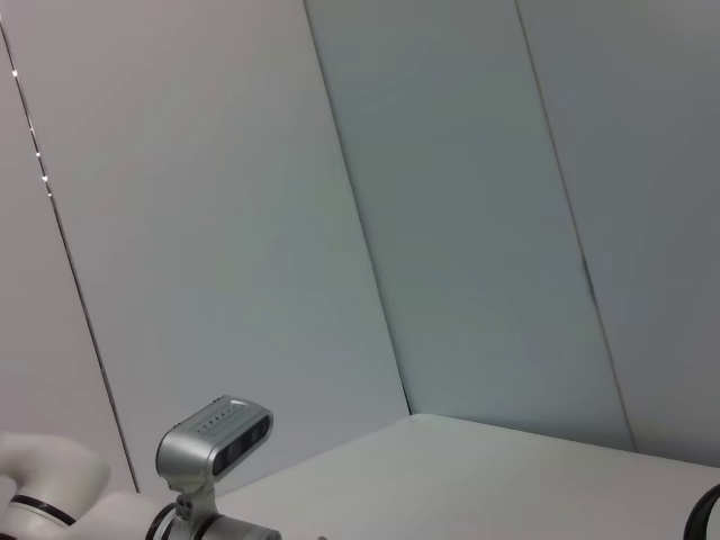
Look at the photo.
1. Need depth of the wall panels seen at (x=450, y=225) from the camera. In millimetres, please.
862 millimetres.
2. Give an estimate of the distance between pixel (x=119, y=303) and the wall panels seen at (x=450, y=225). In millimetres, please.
425 millimetres.
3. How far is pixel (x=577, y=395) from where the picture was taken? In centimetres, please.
76.3 centimetres.
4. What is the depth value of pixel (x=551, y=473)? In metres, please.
0.695 metres.
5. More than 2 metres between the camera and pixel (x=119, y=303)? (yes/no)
No.
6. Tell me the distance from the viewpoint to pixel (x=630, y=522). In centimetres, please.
56.0 centimetres.
